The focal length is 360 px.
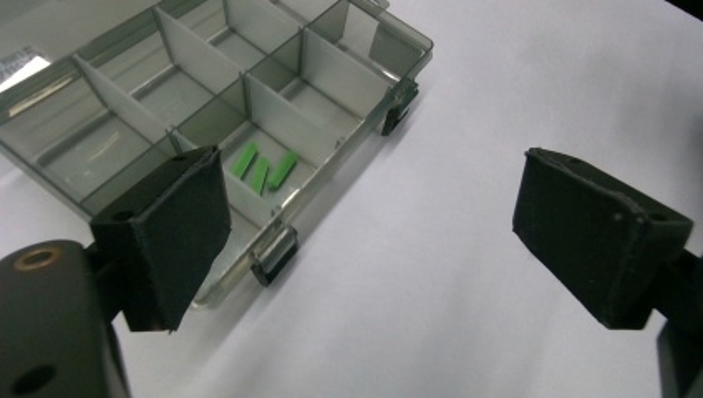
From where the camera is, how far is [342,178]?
8.54 inches

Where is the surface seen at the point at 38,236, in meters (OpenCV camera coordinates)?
(-0.152, 0.018, 0.173)

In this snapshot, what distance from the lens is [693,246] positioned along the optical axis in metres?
0.25

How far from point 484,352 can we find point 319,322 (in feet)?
0.29

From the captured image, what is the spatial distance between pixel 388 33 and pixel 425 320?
0.581ft

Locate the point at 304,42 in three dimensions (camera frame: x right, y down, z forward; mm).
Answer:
(-28, -93, 213)

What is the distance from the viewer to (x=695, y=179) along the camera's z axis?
0.906 feet

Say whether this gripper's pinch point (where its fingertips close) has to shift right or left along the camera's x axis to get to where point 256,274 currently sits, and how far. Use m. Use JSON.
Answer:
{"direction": "left", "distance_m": 0.049}

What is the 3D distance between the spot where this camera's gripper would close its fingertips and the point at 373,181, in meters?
0.11

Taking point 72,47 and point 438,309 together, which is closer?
point 438,309

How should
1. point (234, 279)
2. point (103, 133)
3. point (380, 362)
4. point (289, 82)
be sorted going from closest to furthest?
1. point (234, 279)
2. point (380, 362)
3. point (103, 133)
4. point (289, 82)

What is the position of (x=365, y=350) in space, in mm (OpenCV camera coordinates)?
(7, 75, 179)

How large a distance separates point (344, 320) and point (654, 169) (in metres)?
0.27

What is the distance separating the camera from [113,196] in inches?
6.04

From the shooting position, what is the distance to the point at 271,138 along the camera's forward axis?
0.22 metres

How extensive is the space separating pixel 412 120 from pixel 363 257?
0.342 feet

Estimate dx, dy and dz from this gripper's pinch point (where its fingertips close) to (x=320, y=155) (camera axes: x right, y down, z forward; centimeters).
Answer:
(-2.2, -2.0, 9.2)

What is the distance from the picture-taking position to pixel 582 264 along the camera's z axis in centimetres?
7.8

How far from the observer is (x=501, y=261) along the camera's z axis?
21.4 cm

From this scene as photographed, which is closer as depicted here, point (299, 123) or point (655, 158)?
point (299, 123)

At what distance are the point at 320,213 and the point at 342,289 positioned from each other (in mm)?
44

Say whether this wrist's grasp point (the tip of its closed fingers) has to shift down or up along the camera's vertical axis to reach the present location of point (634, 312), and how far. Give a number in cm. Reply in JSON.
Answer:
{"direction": "down", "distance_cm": 2.7}

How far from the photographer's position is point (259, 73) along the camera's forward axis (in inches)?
7.71

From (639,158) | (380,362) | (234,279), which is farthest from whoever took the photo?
(639,158)

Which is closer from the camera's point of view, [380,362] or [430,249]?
[380,362]

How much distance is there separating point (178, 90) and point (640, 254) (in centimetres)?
23.5

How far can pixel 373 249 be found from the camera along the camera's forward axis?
0.20 m
